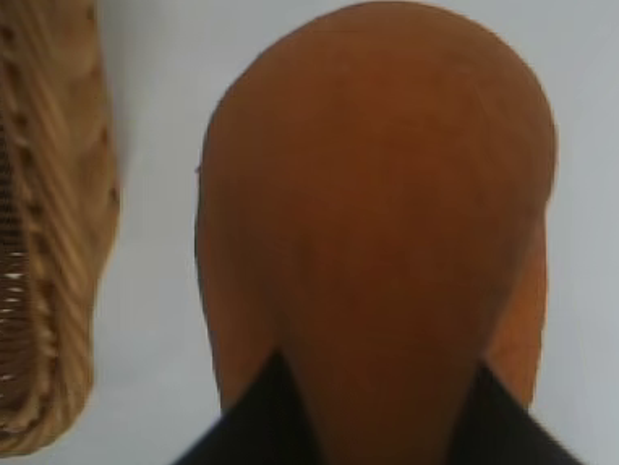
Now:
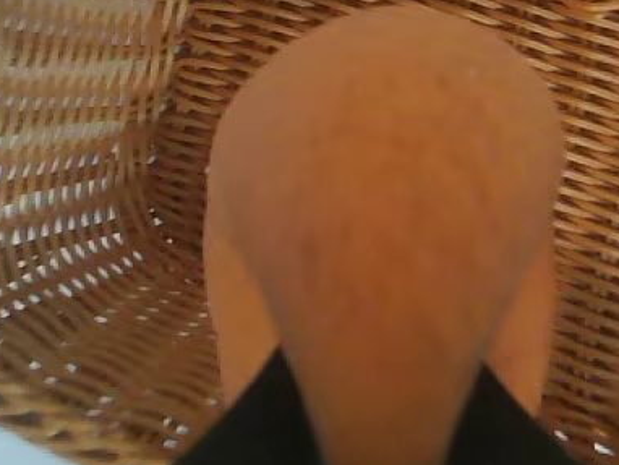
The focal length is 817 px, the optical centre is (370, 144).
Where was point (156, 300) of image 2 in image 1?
out of view
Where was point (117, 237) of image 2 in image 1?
out of view
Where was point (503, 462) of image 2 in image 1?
on the gripper
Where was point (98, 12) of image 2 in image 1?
out of view
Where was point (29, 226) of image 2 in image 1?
out of view
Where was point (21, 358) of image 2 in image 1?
out of view
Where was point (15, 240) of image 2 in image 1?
out of view
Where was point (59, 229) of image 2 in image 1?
out of view
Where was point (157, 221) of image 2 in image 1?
out of view
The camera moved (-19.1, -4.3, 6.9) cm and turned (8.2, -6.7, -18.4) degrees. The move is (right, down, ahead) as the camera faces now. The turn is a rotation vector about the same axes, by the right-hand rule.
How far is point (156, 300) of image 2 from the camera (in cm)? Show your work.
In image 1: out of view, so can't triangulate
Depth by eye ≈ 27.1 cm
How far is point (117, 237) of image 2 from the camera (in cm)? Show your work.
In image 1: out of view, so can't triangulate
Depth by eye ≈ 28.7 cm
